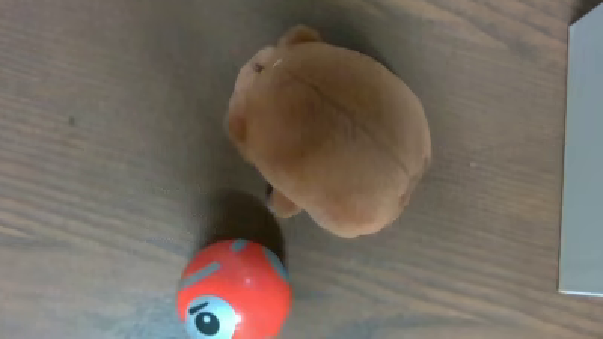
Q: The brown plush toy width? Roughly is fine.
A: ~4 inches.
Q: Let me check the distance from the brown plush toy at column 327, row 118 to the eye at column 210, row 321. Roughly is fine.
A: ~4 inches.
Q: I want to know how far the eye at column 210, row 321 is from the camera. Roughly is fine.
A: ~9 inches.
